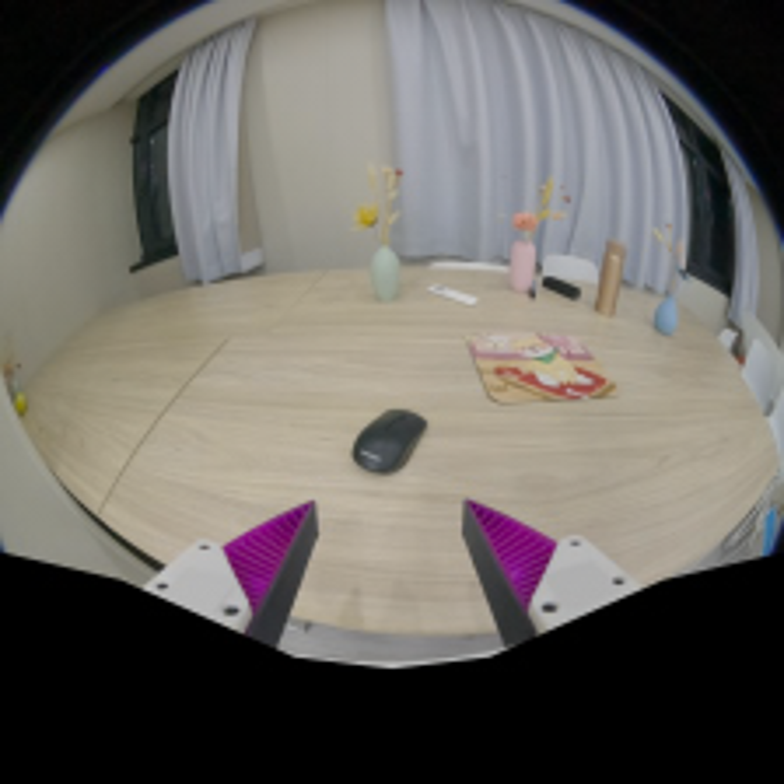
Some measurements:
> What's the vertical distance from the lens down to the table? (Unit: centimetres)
about 28.2 centimeters
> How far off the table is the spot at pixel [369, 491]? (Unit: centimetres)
about 0.0 centimeters
